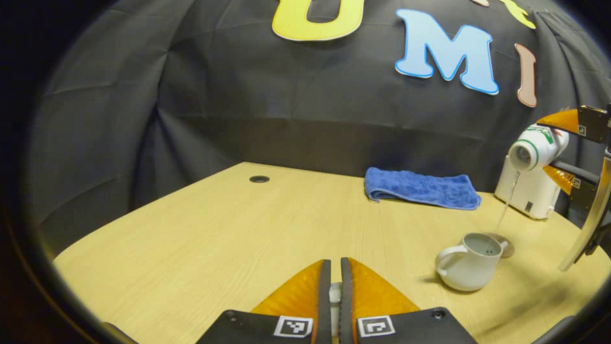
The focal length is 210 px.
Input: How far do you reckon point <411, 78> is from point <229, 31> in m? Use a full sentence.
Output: A straight line from point <411, 78> to point <229, 31> would be 0.655 m long.
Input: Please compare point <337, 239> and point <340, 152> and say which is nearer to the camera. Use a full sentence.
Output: Between point <340, 152> and point <337, 239>, the nearer to the camera turns out to be point <337, 239>.
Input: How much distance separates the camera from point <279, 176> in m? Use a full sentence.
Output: The depth at point <279, 176> is 0.625 m.
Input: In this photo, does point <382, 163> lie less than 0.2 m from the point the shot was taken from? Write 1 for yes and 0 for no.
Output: 0
